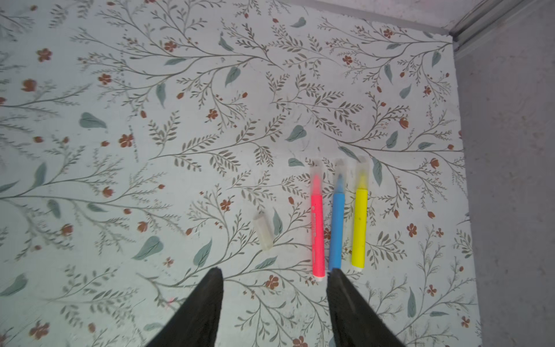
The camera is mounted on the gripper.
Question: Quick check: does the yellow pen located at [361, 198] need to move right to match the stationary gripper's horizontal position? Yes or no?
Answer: no

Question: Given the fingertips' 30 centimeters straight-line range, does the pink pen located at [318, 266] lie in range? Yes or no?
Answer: yes

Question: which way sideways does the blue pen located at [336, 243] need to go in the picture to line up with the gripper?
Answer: left

